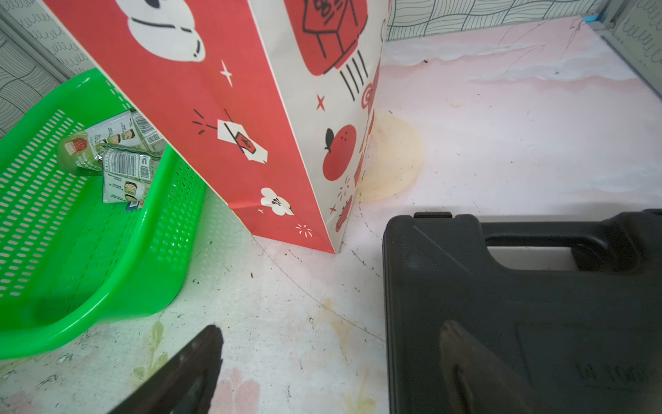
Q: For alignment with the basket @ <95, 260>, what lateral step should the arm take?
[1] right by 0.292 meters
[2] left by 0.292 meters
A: 2
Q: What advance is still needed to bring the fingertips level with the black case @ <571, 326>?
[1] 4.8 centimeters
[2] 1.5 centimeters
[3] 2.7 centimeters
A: 3
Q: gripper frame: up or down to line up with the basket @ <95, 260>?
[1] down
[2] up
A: 1
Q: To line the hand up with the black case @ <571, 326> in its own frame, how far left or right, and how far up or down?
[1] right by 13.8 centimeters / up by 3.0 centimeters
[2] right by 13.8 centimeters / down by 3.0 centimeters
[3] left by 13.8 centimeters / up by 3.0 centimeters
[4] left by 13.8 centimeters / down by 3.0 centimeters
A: 2
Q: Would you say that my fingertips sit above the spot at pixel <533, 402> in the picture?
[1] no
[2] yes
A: 2
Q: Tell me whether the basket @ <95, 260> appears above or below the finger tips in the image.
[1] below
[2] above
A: 2
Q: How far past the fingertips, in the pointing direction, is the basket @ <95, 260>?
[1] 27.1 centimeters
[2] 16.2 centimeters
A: 2
